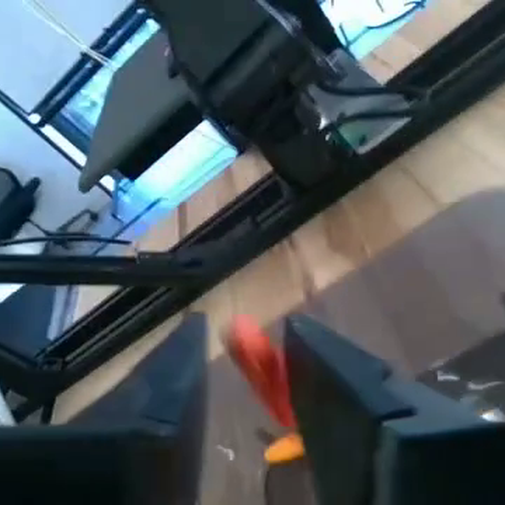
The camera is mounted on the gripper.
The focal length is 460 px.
Looking at this wrist-camera photo, should the end effector go up or down to be pointed right at the small red pepper at pixel (260, 368)?
=> Move down in the image.
How far off is the small red pepper at pixel (260, 368) from whoever took this picture in cm? Round it.
=> The depth is 12 cm.
